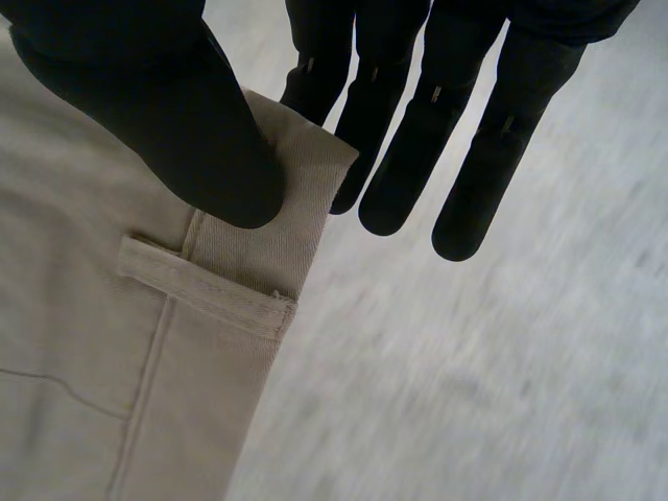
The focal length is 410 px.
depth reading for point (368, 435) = 45 centimetres
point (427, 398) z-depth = 45 centimetres
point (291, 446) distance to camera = 45 centimetres
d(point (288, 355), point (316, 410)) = 7 centimetres
